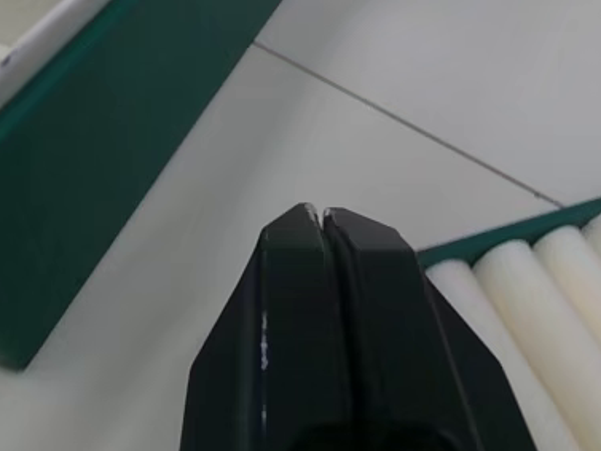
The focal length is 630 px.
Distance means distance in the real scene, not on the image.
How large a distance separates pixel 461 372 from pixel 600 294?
8.7 centimetres

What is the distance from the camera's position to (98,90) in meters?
0.117

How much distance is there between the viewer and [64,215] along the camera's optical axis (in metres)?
0.123

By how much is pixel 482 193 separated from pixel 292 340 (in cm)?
12.5

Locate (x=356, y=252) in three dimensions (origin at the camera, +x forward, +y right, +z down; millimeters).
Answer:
(73, 6, 3)

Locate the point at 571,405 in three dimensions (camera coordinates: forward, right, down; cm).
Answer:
(12.3, 5.1, 3.4)

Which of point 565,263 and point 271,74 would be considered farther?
point 271,74

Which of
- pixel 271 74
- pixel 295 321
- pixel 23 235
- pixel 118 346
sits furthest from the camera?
pixel 271 74

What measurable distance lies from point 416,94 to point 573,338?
9.3cm

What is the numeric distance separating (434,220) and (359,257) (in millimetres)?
99

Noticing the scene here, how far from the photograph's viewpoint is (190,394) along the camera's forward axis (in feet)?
0.220

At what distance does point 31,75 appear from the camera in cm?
10.1

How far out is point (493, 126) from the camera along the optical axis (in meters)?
0.191

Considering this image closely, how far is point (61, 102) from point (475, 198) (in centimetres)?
11.3

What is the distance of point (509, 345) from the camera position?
129 mm

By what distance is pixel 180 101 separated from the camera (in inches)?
6.29

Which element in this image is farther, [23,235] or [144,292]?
[144,292]

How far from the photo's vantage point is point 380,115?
0.621 ft

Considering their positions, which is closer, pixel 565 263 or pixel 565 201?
pixel 565 263

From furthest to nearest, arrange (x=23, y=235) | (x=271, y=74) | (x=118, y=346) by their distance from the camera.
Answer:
(x=271, y=74)
(x=118, y=346)
(x=23, y=235)

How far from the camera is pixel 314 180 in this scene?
6.75 inches

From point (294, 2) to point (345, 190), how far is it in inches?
3.36

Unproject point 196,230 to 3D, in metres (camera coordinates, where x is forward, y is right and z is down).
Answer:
(0.157, -0.026, 0.001)
